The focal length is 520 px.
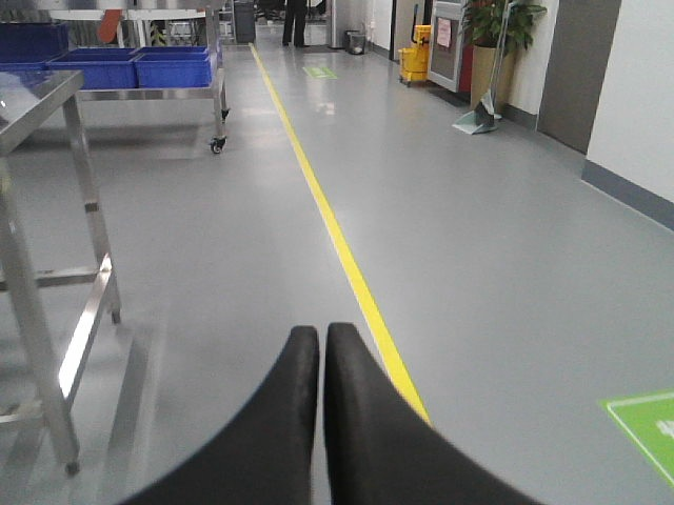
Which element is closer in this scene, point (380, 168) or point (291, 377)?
point (291, 377)

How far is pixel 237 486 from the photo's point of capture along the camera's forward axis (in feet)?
0.197

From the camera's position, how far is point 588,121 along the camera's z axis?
3169mm

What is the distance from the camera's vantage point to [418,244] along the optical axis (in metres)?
2.131

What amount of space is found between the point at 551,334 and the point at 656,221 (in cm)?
114.7

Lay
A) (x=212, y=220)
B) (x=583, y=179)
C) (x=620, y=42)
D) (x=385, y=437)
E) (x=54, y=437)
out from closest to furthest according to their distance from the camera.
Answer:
(x=385, y=437) → (x=54, y=437) → (x=212, y=220) → (x=620, y=42) → (x=583, y=179)

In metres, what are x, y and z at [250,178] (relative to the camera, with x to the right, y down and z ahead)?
(-0.406, -0.273, 2.817)

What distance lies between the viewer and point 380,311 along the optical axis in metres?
1.677

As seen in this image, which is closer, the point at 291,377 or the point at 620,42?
the point at 291,377

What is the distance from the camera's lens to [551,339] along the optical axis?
160.2 centimetres

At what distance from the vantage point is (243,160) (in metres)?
3.106

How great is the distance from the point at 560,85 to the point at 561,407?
261.0cm

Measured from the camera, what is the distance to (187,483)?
0.200 ft

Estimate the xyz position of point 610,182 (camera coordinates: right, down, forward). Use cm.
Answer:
(142.7, -23.1, 262.8)

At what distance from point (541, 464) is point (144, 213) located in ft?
6.122

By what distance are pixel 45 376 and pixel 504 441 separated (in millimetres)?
1001

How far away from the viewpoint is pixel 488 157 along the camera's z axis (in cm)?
316.5
